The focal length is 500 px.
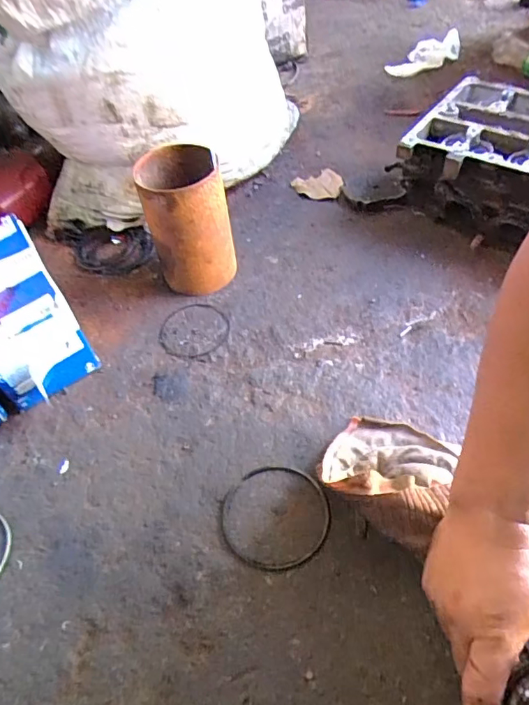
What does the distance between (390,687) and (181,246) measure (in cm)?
48.0

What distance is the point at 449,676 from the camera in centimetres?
38.0

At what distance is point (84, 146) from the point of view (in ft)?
2.26

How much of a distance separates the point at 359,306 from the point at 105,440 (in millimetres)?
341

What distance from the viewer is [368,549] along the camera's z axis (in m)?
0.44

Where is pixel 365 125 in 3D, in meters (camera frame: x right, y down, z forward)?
(0.184, -0.415, 0.921)

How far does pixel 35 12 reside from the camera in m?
0.59

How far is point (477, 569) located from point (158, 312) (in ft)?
1.51

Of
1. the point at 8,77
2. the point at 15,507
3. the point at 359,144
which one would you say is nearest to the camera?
the point at 15,507

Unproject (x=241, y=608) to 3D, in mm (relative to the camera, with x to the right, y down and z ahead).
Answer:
(-19, 214, 421)

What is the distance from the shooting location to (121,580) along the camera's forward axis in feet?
1.46

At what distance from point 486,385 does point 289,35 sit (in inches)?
39.60

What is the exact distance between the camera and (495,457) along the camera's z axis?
0.37 m

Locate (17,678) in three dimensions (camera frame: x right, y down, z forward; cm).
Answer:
(-19.8, 26.1, 40.2)

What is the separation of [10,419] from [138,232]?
33.6 cm

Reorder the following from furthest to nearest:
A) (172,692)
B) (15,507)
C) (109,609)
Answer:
(15,507), (109,609), (172,692)

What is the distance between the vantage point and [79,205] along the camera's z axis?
757 millimetres

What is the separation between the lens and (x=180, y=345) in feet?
2.01

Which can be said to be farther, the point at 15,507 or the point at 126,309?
the point at 126,309

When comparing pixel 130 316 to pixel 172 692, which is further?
pixel 130 316

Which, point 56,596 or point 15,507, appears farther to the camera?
point 15,507

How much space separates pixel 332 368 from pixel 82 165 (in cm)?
47.5

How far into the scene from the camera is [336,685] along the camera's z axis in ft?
1.25
